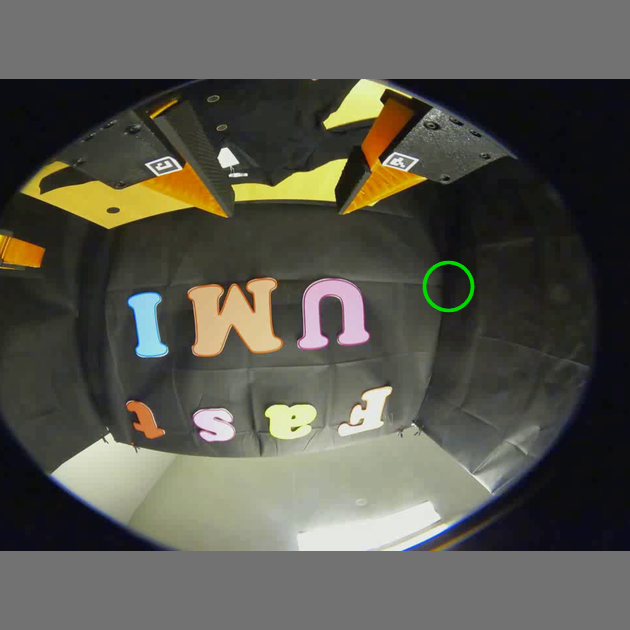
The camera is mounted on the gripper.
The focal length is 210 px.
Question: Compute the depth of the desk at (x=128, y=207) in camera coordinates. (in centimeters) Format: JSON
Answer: {"answer_cm": 38.0}

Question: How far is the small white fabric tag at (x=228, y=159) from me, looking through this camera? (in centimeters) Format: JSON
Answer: {"answer_cm": 32.1}

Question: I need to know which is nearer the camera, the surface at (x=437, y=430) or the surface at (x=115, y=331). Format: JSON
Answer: {"answer": "surface at (x=115, y=331)"}

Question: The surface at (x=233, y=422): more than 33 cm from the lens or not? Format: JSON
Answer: {"answer": true}

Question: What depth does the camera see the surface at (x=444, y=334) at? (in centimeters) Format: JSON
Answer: {"answer_cm": 85.5}

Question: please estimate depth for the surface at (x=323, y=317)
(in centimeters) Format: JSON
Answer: {"answer_cm": 76.0}

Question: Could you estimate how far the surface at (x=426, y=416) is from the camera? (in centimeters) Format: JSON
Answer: {"answer_cm": 95.3}

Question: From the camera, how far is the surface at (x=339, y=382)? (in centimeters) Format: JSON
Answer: {"answer_cm": 83.3}

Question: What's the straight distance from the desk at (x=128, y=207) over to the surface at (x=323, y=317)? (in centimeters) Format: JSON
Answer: {"answer_cm": 84.5}

